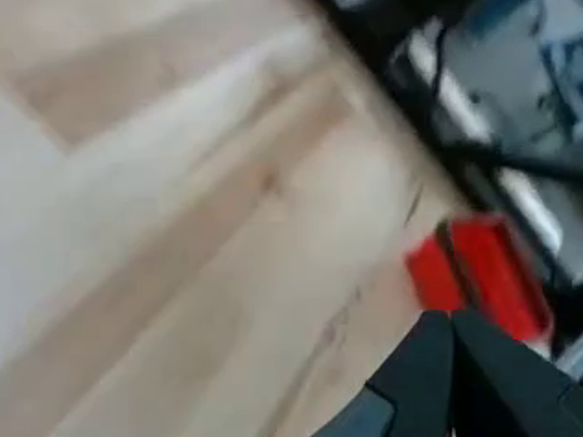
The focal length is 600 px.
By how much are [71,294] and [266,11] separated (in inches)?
12.17

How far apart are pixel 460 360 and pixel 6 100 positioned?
0.937 feet

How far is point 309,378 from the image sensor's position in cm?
35.0

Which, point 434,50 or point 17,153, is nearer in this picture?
point 17,153

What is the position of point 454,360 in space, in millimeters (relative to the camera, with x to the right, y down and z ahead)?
(23, 20, 82)

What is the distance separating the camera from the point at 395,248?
0.472 metres

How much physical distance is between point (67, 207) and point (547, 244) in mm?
526

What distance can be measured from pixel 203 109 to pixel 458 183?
30.0 centimetres

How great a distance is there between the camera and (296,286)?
0.379 metres

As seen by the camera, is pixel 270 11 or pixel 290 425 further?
pixel 270 11

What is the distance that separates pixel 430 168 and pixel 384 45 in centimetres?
12.5

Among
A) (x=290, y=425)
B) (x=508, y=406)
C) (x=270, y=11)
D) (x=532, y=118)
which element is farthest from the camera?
(x=532, y=118)

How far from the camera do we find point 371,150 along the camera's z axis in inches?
20.38

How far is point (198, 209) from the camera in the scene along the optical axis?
0.356 m

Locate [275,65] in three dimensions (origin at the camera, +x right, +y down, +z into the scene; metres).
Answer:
(-0.010, -0.118, 0.476)

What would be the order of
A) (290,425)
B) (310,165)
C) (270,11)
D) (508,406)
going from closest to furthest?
(508,406)
(290,425)
(310,165)
(270,11)

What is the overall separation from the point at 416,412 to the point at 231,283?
0.938ft

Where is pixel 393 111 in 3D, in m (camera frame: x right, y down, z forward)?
(0.101, -0.104, 0.578)

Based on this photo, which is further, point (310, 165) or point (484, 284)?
point (484, 284)

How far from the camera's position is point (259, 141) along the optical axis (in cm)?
42.1

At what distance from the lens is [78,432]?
0.258m

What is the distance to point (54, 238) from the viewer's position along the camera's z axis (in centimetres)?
29.2

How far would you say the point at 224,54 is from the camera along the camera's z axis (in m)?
0.440
